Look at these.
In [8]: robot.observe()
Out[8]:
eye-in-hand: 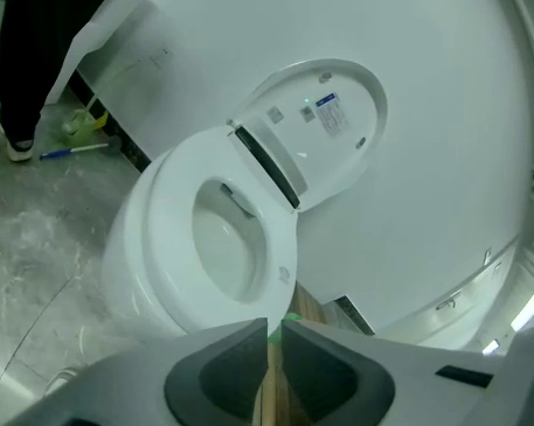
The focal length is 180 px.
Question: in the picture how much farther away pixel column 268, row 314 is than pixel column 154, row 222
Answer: 2.5 inches.

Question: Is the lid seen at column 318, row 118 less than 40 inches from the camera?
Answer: Yes.

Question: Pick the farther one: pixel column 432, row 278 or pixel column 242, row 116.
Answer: Pixel column 432, row 278.

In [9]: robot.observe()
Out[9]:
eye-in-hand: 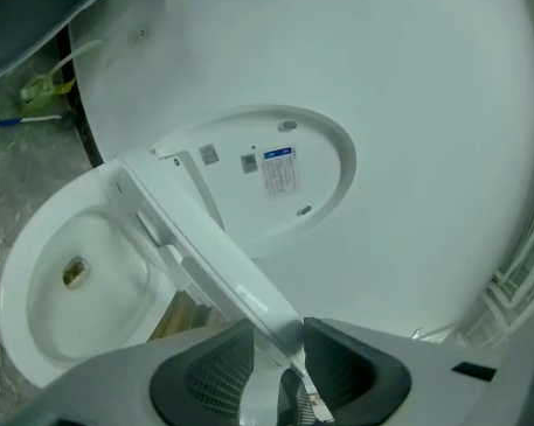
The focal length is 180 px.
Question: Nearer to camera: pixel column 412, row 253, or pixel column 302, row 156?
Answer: Pixel column 302, row 156.

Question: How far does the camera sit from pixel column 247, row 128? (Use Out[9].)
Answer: 17.1 inches.

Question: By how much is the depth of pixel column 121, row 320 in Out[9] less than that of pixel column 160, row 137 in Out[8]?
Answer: 14.3 inches.

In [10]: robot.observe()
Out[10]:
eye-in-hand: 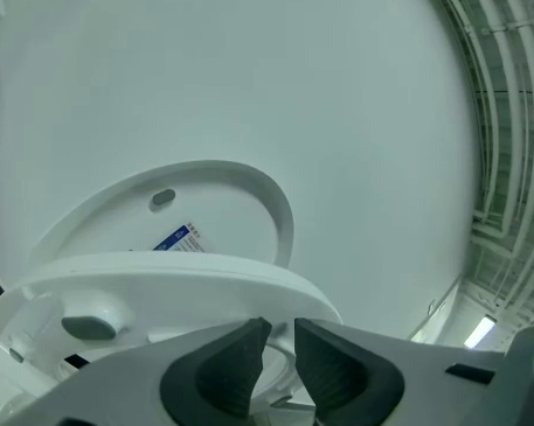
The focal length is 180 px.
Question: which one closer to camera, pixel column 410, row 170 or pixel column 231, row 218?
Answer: Pixel column 231, row 218.

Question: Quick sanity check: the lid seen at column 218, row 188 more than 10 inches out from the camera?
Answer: Yes.

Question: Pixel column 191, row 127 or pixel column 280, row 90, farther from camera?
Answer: Pixel column 280, row 90.

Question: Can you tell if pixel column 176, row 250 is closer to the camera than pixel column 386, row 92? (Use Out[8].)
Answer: Yes.

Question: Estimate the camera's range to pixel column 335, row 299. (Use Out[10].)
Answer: 22.1 inches.

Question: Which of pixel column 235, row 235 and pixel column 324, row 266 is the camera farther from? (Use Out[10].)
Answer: Pixel column 324, row 266.

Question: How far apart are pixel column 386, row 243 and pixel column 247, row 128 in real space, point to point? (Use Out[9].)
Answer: 28.6 inches.

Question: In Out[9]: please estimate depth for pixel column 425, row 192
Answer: 22.5 inches.

